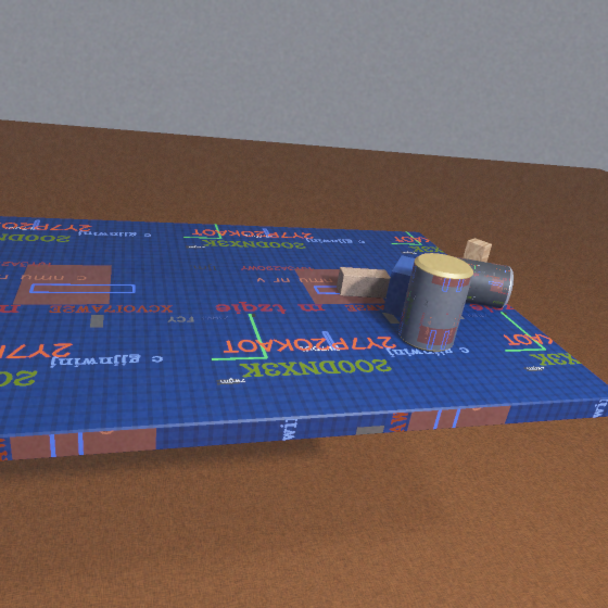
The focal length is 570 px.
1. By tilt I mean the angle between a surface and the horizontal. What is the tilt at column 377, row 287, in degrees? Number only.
90
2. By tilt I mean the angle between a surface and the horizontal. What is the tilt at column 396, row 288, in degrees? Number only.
90
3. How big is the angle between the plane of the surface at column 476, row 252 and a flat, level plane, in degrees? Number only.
90
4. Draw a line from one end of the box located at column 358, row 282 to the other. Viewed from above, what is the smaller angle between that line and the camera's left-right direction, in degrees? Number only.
8
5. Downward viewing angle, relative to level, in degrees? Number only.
26
